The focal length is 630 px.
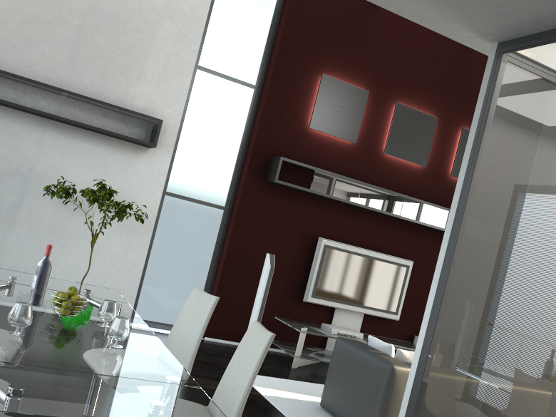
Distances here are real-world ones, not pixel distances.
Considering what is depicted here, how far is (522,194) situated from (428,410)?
46.6 inches

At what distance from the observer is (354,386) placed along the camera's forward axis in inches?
200

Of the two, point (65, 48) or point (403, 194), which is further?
point (403, 194)

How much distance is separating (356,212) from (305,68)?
190 cm

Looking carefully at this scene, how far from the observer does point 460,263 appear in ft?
10.6

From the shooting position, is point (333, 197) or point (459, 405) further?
point (333, 197)

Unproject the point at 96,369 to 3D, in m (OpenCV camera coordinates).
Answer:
(-0.70, 0.62, 2.43)

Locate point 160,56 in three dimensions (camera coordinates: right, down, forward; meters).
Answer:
(-1.28, -1.65, 7.00)

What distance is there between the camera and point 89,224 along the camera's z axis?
22.3 feet

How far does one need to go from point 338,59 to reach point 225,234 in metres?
2.55

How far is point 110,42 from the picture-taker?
22.3 ft

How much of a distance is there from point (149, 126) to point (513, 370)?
4872 millimetres

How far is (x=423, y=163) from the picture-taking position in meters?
8.35

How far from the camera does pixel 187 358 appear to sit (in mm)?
3664

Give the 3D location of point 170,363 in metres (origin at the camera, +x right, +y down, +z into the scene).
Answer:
(-0.48, 0.69, 2.81)

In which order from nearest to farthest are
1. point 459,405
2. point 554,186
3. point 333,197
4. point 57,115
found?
1. point 554,186
2. point 459,405
3. point 57,115
4. point 333,197

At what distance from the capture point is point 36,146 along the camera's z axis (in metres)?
6.57

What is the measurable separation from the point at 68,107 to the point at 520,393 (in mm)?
5166

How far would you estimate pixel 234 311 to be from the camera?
7.51 meters

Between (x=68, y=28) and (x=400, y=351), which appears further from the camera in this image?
(x=68, y=28)

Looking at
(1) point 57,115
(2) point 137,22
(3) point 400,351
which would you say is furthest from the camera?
(2) point 137,22

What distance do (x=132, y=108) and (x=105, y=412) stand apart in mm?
5321

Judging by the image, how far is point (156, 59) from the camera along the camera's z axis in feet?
22.9
